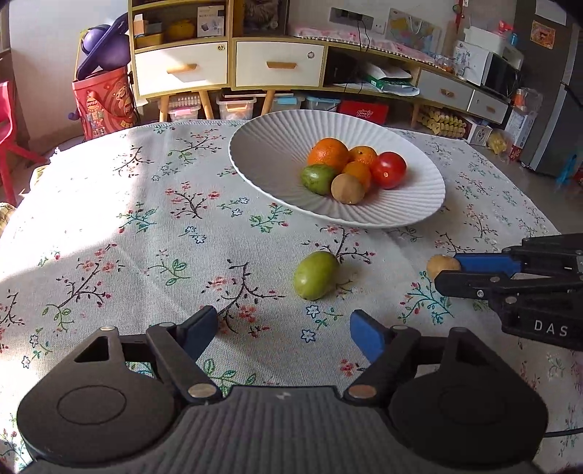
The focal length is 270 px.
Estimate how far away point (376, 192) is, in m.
0.25
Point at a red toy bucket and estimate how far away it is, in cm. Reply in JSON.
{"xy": [104, 102], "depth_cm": 78.8}
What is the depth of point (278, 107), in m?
1.10
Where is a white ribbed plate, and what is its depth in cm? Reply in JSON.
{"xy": [419, 215], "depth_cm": 19.0}
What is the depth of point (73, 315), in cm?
14.3
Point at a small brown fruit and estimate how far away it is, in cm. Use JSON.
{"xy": [437, 264], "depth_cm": 16.9}
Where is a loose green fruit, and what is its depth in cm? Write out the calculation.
Pixel: (315, 275)
Endpoints: (294, 290), (338, 261)
Size in the image = √((338 - 294)² + (290 - 261)²) = 53 px
Actual size ≈ 3.4 cm
Depth = focal length × actual size / size in the image = 270 × 3.4 / 53 = 17.3 cm
